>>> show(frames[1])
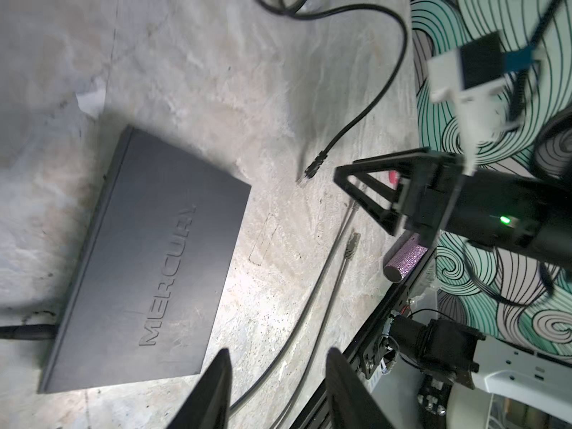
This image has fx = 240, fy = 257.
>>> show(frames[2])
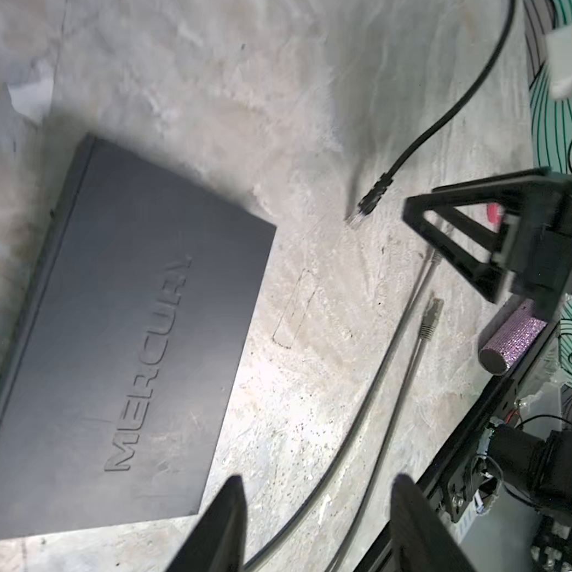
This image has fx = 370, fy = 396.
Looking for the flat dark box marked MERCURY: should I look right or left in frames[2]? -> left
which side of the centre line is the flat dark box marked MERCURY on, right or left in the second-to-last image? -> left
